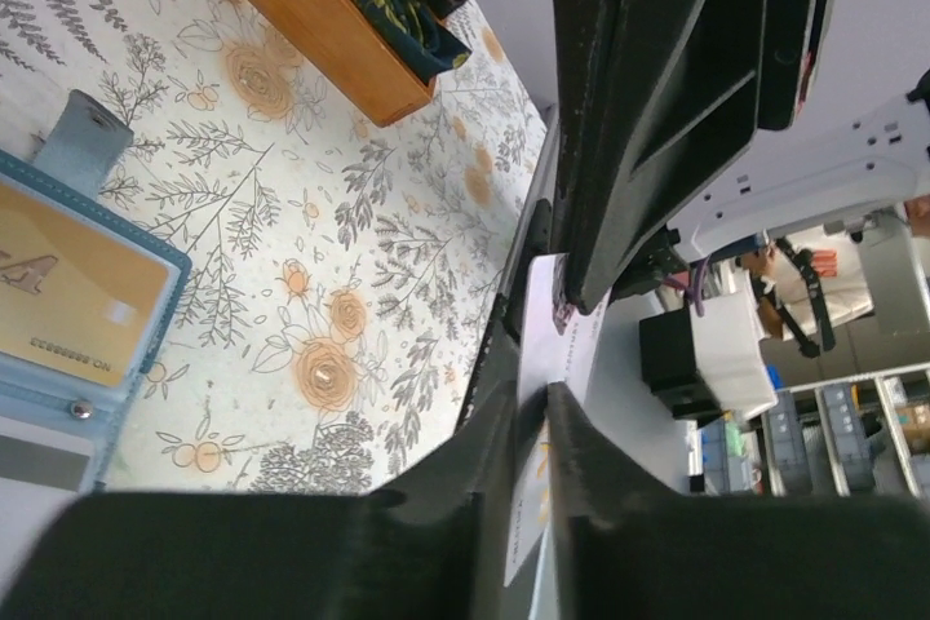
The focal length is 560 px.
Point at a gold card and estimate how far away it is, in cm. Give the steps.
Position in the image: (75, 284)
Edge pixels: (24, 359), (82, 222)
Span in pixels = sqrt((82 - 24)^2 + (359 - 222)^2) = 149 px
True span: about 5.4 cm
Depth = focal length * true span / span in pixels = 560 * 5.4 / 149 = 20.3 cm
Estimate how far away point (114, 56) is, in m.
0.247
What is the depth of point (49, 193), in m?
0.203
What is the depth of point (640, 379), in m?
0.793
